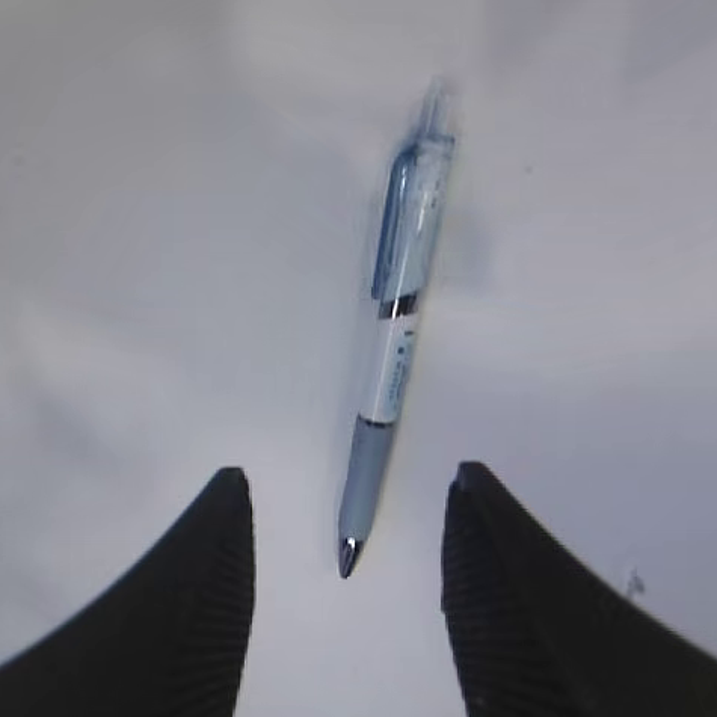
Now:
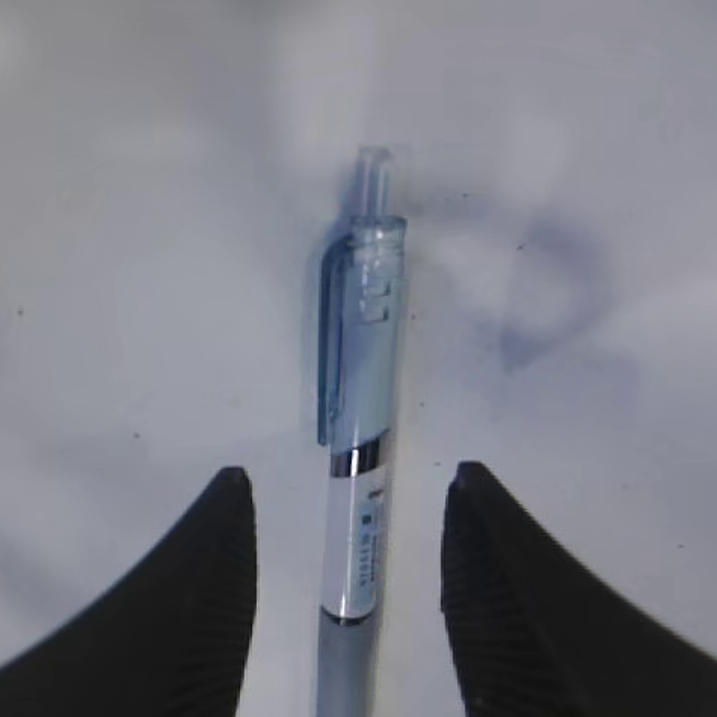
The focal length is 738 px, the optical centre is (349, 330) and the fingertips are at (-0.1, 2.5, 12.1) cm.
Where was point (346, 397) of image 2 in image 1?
[397, 261]
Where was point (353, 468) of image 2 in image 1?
[394, 314]
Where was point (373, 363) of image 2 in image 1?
[420, 238]
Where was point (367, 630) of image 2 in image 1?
[388, 435]
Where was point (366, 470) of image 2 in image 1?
[403, 314]
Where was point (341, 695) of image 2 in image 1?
[362, 489]
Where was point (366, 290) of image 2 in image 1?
[423, 184]
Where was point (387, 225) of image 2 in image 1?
[442, 141]
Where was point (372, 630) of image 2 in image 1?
[391, 437]
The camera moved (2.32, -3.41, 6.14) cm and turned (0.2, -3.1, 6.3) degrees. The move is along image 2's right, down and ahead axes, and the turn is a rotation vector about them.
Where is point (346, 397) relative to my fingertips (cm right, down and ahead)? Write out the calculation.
Same point in image 1: (397, 261)
Lens distortion: small
Without the rotation = (397, 261) rotated by (-0.2, 3.1, -6.3) degrees = (429, 256)
Disparity in y = 256 - 397 = -141 px
Pixels from centre = 256 - 330 = -74 px
Depth = (focal length · move down - pixels from centre · move ahead) / disparity = (738 · (-3.41) - (-74) · 6.14) / (-141) = (-2516.58 - (-454.36)) / (-141) = -2062.22 / (-141) = 14.6 cm
Right of the camera = (x - centre x) · depth / focal length = (346 - 349) · 14.6 / 738 = -0.1 cm
Down from the camera = (y - centre y) · depth / focal length = (397 - 330) · 14.6 / 738 = 1.3 cm
From the fingertips = (right, down, depth) - fingertips = (-0.1, 1.3, 14.6) - (-0.1, 2.5, 12.1) = (0.0, -1.2, 2.5) cm
Between the fingers? no
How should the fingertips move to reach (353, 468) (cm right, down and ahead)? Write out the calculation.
Same point in image 1: (394, 314)
Lens distortion: small
Without the rotation = (394, 314) rotated by (-0.2, 3.1, -6.3) degrees = (432, 309)
Disparity in y = 309 - 468 = -159 px
Pixels from centre = 309 - 330 = -21 px
Depth = (focal length · move down - pixels from centre · move ahead) / disparity = (738 · (-3.41) - (-21) · 6.14) / (-159) = (-2516.58 - (-128.94)) / (-159) = -2387.64 / (-159) = 15.0 cm
Right of the camera = (x - centre x) · depth / focal length = (353 - 349) · 15.0 / 738 = 0.1 cm
Down from the camera = (y - centre y) · depth / focal length = (468 - 330) · 15.0 / 738 = 2.8 cm
From the fingertips = (right, down, depth) - fingertips = (0.1, 2.8, 15.0) - (-0.1, 2.5, 12.1) = (0.2, 0.3, 2.9) cm
Between the fingers? no
